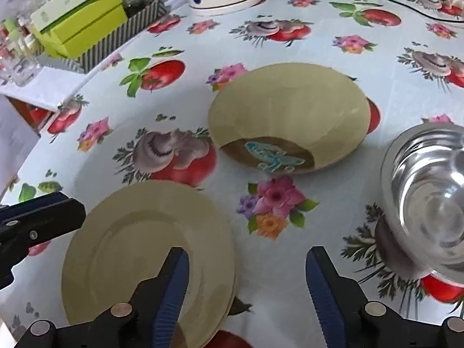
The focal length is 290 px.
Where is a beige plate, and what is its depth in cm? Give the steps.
Pixel: (285, 118)
Opposite edges: (208, 121), (370, 114)
Size in pixels = √((370 − 208)² + (121 − 114)²) = 162 px
Physical size ≈ 14.7 cm
Depth = focal length × physical size / size in pixels = 290 × 14.7 / 162 = 26.3 cm
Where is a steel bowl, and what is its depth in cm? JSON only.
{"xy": [453, 198], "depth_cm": 19.0}
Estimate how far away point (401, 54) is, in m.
0.303
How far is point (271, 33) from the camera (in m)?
0.370
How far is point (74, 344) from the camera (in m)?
0.063
